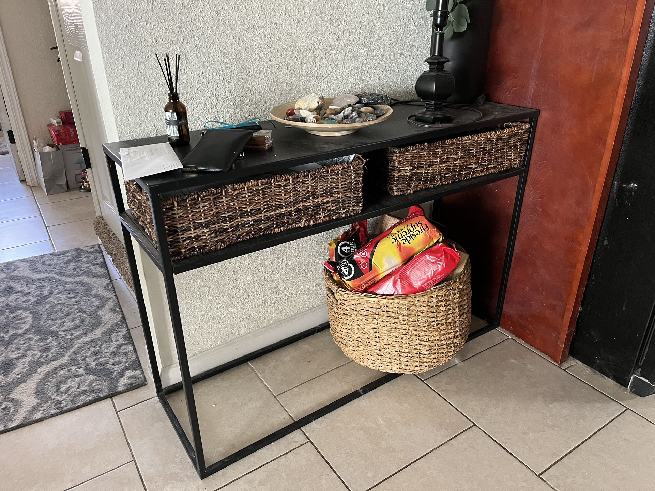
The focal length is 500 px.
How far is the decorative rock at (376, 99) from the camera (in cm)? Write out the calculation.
Opposite edges: (358, 98), (390, 98)
Real size ~ 9.9 cm
Size in pixels = 390 - 358 = 32 px
Distance = focal length * real size / size in pixels = 500 * 9.9 / 32 = 154.7 cm
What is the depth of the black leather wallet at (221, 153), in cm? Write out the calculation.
Opposite edges: (183, 170), (252, 131)
Real size ~ 18.1 cm
Size in pixels = sqrt((252 - 183)**2 + (170 - 131)**2) = 79 px
Distance = focal length * real size / size in pixels = 500 * 18.1 / 79 = 114.6 cm
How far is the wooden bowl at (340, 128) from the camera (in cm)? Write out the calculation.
Opposite edges: (269, 114), (388, 118)
Real size ~ 31.7 cm
Size in pixels = sqrt((388 - 269)**2 + (118 - 114)**2) = 119 px
Distance = focal length * real size / size in pixels = 500 * 31.7 / 119 = 133.2 cm
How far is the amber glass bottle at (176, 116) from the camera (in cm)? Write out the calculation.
Opposite edges: (172, 92), (179, 146)
Real size ~ 13.3 cm
Size in pixels = sqrt((179 - 172)**2 + (146 - 92)**2) = 54 px
Distance = focal length * real size / size in pixels = 500 * 13.3 / 54 = 123.1 cm
